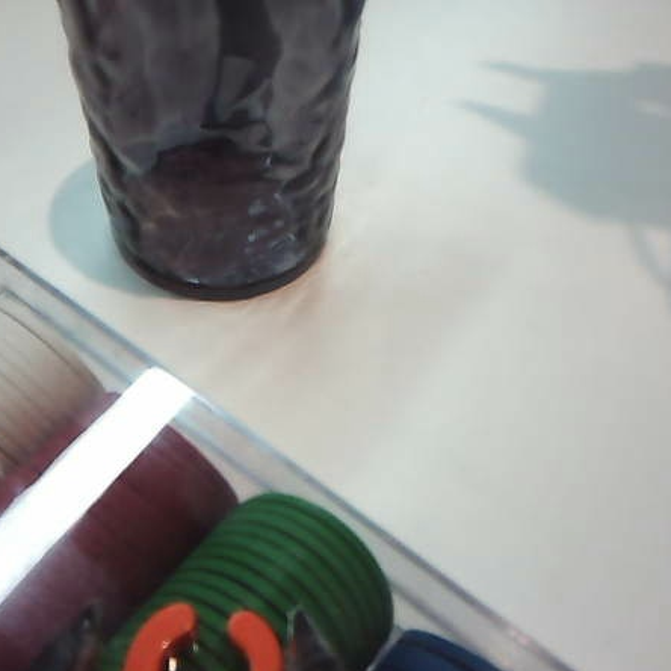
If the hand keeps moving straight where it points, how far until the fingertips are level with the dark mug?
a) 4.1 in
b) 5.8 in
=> a
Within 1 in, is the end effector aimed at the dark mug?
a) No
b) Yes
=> a
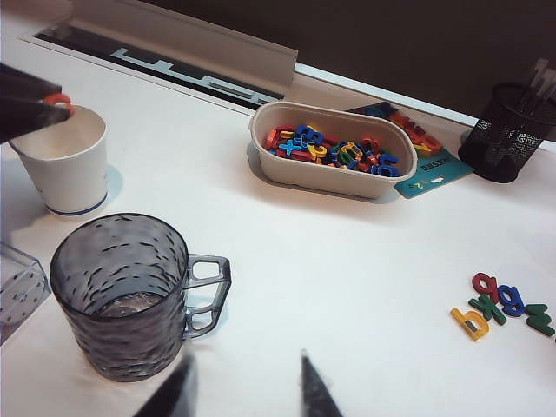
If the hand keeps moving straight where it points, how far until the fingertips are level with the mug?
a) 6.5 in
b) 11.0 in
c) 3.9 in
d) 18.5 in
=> a
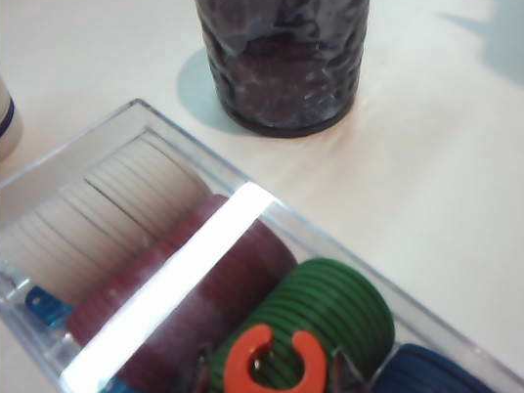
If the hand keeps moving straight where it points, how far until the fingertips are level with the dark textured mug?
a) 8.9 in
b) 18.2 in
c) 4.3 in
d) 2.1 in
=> c
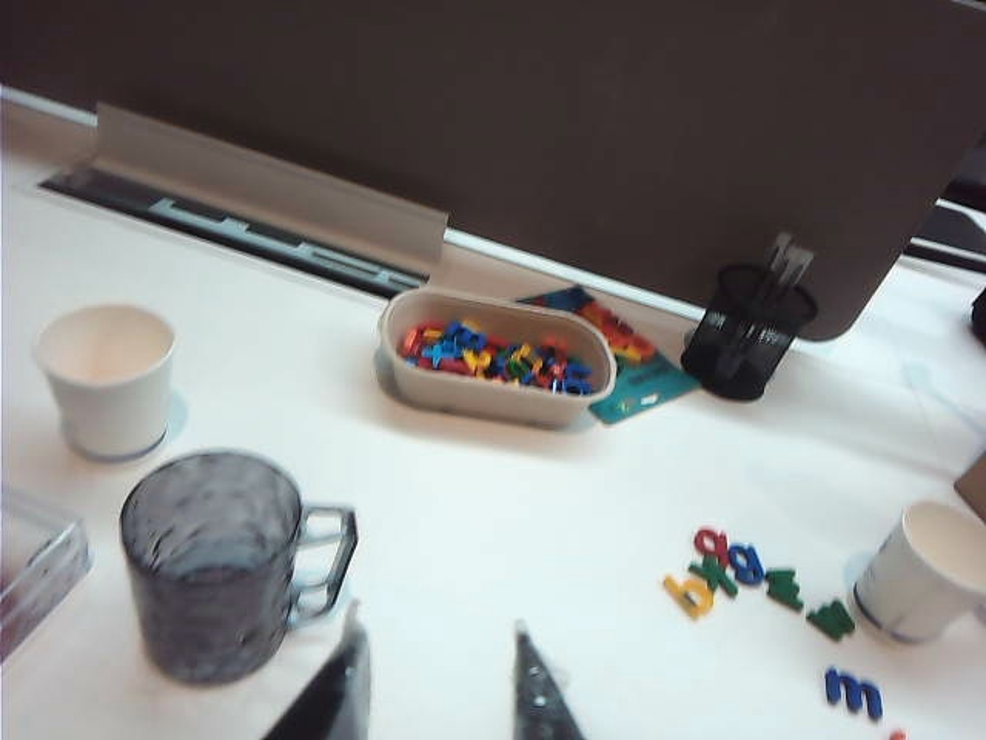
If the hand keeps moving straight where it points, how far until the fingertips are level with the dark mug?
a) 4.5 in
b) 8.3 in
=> b
